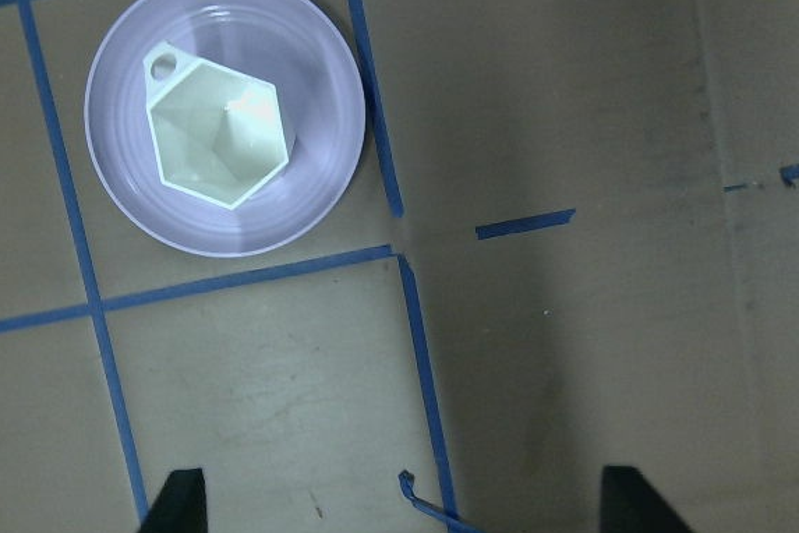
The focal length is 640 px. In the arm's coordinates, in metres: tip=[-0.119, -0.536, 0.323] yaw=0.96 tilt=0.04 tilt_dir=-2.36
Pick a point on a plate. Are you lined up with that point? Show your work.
Plate: pixel (246, 23)
Where the gripper would land: (390, 275)
Error right in the picture ≈ -0.102 m
Error up in the picture ≈ 0.185 m
Picture right, in the arm's axes = (cos(yaw), sin(yaw)) = (cos(0.96), sin(0.96)) = (0.574, 0.819)
Picture up, in the arm's axes = (-sin(yaw), cos(yaw)) = (-0.819, 0.574)
Move = error right * picture right + error up * picture up = -0.102 * (0.574, 0.819) + 0.185 * (-0.819, 0.574) = (-0.210, 0.023) m
Target = tip + move = (-0.119, -0.536) + (-0.210, 0.023) = (-0.329, -0.513) m
Length of the move = sqrt((-0.210)^2 + 0.023^2) = 0.211 m
Lined up (within 0.02 m)? 0.211 >= 0.02, so no
